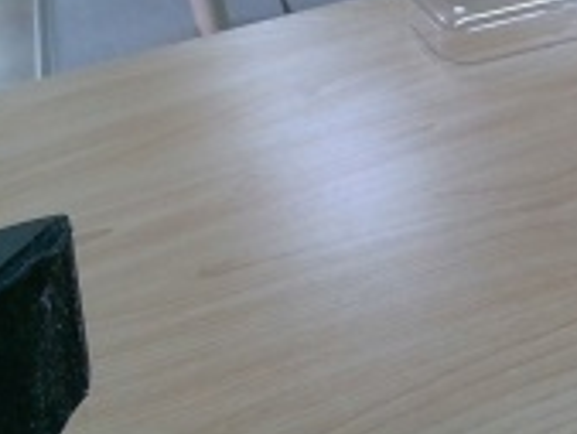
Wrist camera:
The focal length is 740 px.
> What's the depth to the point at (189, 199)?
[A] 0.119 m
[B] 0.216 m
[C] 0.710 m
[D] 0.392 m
D
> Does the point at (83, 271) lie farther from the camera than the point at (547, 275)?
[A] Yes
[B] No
A
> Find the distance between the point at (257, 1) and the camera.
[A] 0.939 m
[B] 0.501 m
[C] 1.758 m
C
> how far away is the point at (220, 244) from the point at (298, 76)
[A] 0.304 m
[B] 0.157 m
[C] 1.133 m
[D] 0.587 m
B
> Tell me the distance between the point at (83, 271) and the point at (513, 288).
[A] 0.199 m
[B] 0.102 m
A
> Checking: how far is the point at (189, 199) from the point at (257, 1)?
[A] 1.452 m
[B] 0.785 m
A
